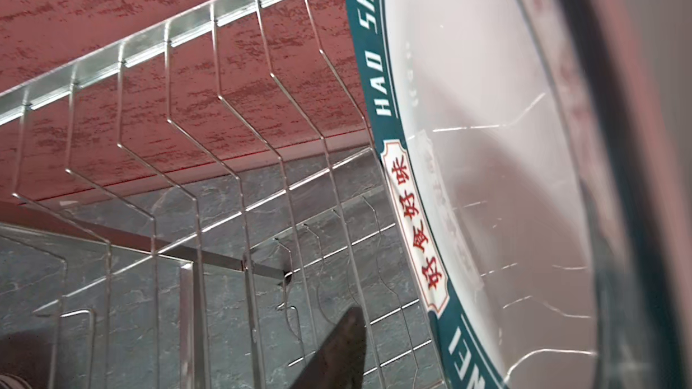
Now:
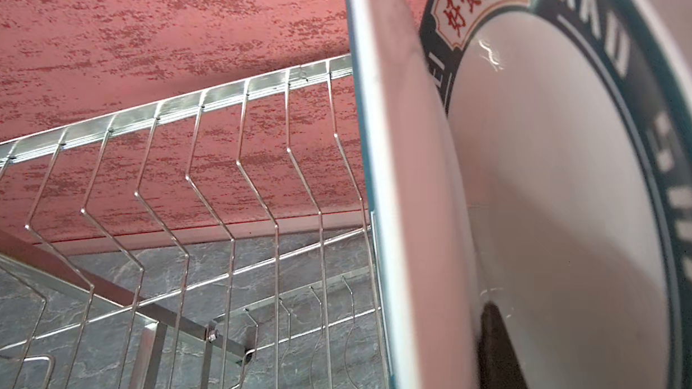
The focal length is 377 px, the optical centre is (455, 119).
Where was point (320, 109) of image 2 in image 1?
[308, 27]
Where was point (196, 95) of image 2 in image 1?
[159, 29]
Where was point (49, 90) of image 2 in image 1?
[20, 42]
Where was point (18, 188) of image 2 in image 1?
[31, 145]
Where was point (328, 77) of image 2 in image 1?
out of view
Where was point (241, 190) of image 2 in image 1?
[247, 121]
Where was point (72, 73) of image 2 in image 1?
[36, 19]
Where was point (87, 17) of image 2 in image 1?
out of view
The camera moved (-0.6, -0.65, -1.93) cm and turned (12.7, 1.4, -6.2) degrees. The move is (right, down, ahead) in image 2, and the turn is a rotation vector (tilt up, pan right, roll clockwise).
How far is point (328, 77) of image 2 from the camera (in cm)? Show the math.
In image 1: out of view, so can't triangulate
Depth ≈ 21.9 cm
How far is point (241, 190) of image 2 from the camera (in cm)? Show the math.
In image 1: (247, 121)
Lens distortion: small
With the camera's turn undone = (247, 121) rotated by (-12.7, -1.4, 6.2) degrees = (227, 182)
Disparity in x = 227 - 241 = -14 px
Pixels from centre = 227 - 455 = -228 px
Depth = (focal length × move right - pixels from centre × move ahead) / disparity = (377 × (-0.6) - (-228) × (-1.93)) / (-14) = (-226.2 - 440.04) / (-14) = -666.24 / (-14) = 47.6 cm
